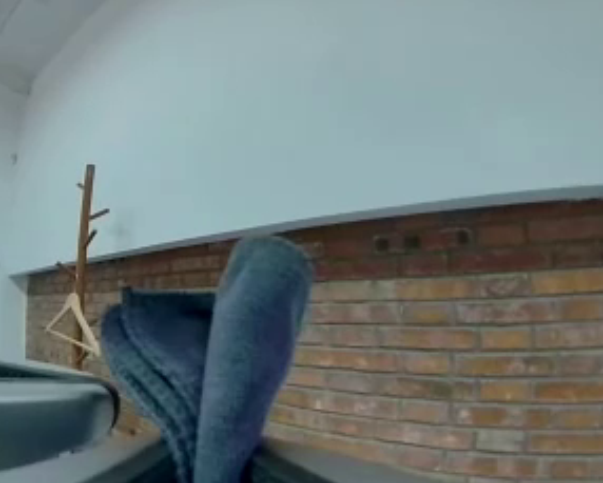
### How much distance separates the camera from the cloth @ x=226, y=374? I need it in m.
0.090 m

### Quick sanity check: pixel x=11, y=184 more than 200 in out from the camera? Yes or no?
no

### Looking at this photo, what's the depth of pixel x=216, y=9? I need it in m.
1.082 m

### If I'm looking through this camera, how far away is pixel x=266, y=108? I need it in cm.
89.6 cm

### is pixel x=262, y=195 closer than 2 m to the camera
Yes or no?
yes

